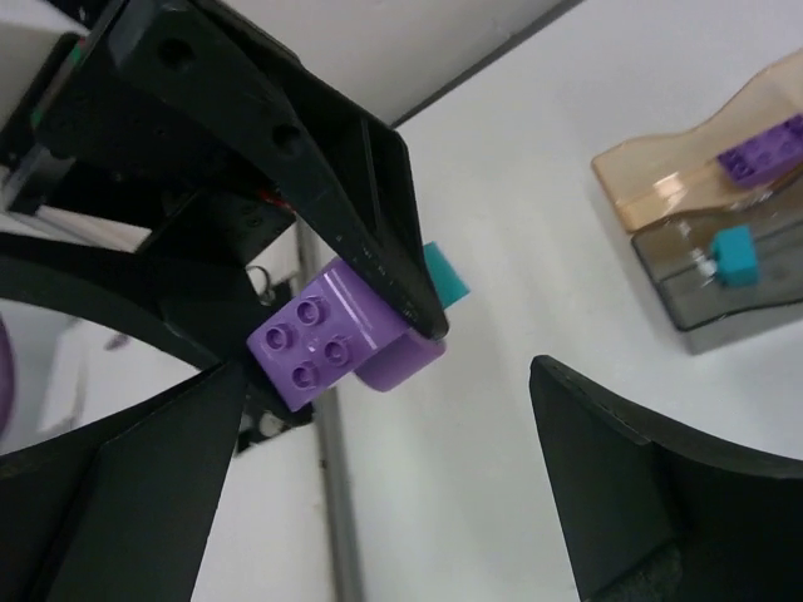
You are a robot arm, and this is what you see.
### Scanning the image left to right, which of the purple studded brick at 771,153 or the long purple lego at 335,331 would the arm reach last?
the purple studded brick

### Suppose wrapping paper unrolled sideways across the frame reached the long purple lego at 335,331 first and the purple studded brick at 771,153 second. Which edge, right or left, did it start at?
left

